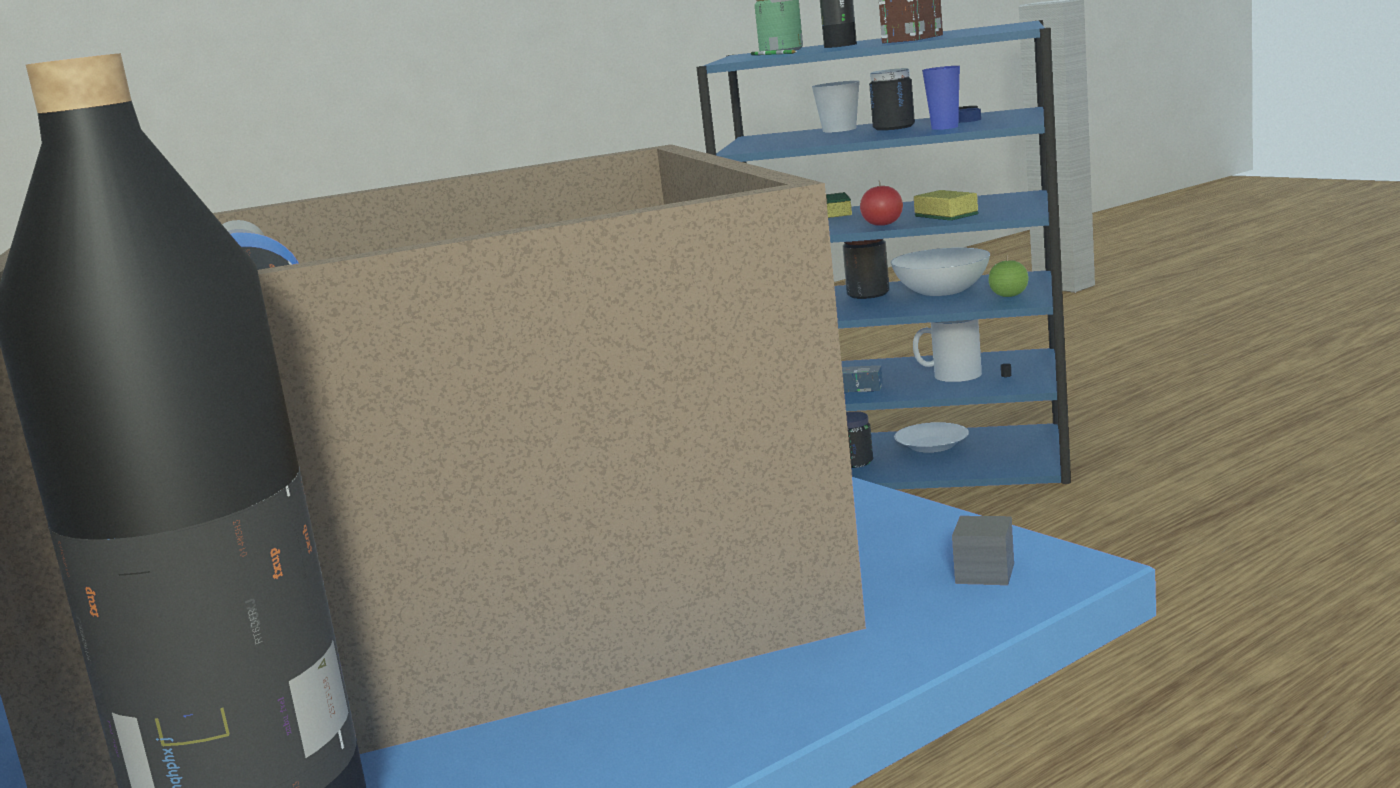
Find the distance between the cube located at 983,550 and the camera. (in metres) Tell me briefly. Roughly 0.703 m from the viewpoint.
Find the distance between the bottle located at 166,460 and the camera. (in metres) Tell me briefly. Roughly 0.460 m from the viewpoint.
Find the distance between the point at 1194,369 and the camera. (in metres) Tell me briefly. Roughly 3.043 m from the viewpoint.
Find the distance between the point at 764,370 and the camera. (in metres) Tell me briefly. Roughly 0.629 m from the viewpoint.
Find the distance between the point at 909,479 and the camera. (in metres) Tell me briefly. Roughly 2.557 m from the viewpoint.
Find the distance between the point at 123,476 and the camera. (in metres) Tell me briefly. Roughly 0.458 m from the viewpoint.
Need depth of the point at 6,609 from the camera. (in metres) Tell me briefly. Roughly 0.559 m from the viewpoint.
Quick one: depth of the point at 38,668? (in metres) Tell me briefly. About 0.568 m.
